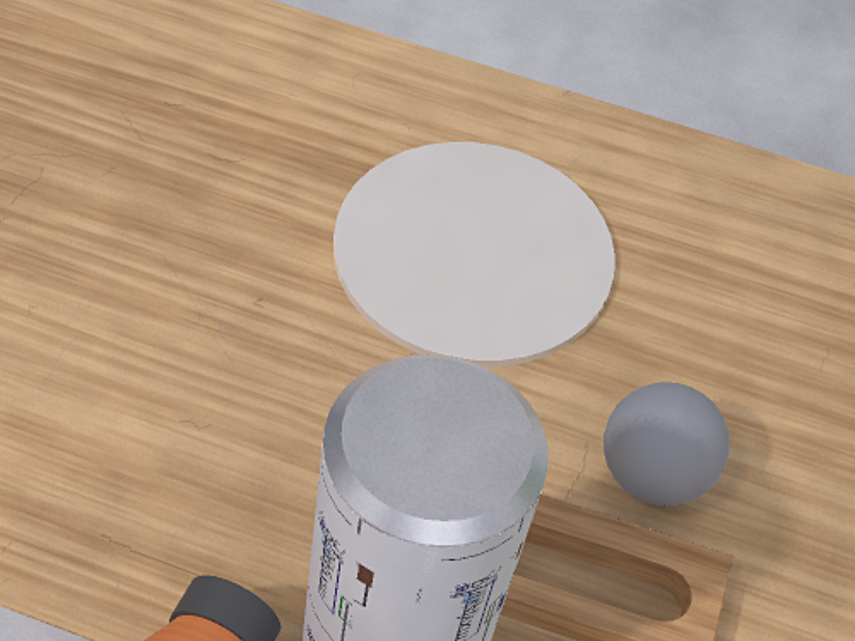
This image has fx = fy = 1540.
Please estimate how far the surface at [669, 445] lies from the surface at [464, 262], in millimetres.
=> 116 millimetres
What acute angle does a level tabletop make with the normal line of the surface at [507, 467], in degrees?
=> 90 degrees
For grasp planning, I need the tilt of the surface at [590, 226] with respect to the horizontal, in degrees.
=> 0 degrees
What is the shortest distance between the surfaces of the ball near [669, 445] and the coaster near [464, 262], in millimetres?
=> 40 millimetres
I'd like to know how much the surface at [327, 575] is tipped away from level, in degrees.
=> 90 degrees
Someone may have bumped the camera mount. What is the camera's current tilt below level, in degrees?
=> 52 degrees
